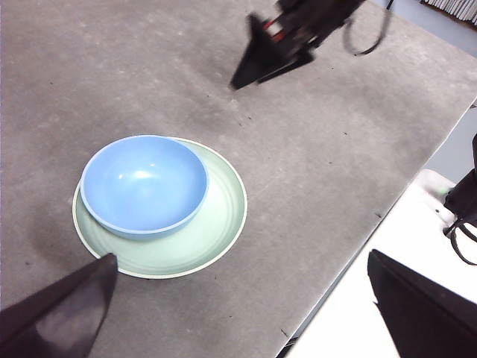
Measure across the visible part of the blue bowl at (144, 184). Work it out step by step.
Actual size ≈ 13.6 cm
Edge pixels: (103, 225), (183, 145)
Apparent size = √((183 - 103)² + (225 - 145)²) = 113 px
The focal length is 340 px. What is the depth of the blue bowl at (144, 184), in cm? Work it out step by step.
Distance from the camera = focal length · actual size / apparent size = 340 · 13.6 / 113 = 40.9 cm
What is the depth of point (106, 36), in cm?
61.8
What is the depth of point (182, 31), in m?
0.670
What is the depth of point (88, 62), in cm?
56.6
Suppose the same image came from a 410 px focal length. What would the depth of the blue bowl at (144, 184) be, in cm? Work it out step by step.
Distance from the camera = focal length · actual size / apparent size = 410 · 13.6 / 113 = 49.3 cm
